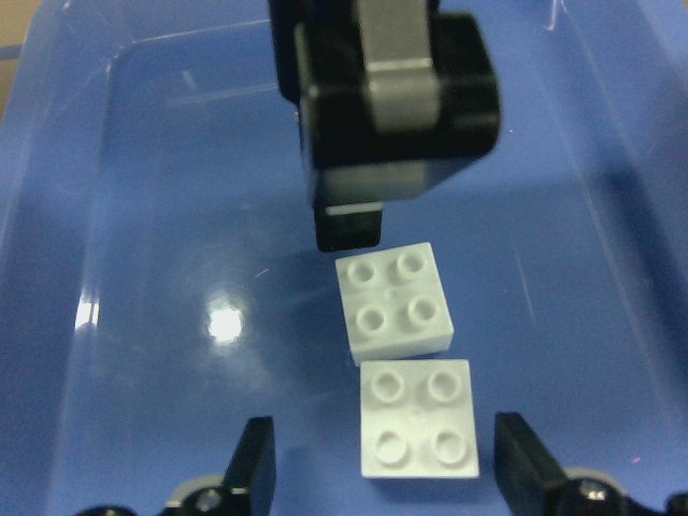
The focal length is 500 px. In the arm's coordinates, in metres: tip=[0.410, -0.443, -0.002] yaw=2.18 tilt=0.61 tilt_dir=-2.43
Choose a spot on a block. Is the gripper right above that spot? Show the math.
Block: at (416, 402)
Where the gripper would land: (382, 437)
Error right in the image: about 0.011 m
Error up in the image: about 0.006 m
Image right, in the arm's axes = (cos(yaw), sin(yaw)) = (cos(2.18), sin(2.18)) = (-0.572, 0.820)
Image up, in the arm's axes = (-sin(yaw), cos(yaw)) = (-0.820, -0.572)
Move = error right * image right + error up * image up = 0.011 * (-0.572, 0.820) + 0.006 * (-0.820, -0.572) = (-0.011, 0.006) m
Goal = tip + move = (0.410, -0.443) + (-0.011, 0.006) = (0.399, -0.437) m
Length of the move = sqrt((-0.011)^2 + 0.006^2) = 0.013 m
Lined up (within 0.02 m)? 0.013 < 0.02, so yes
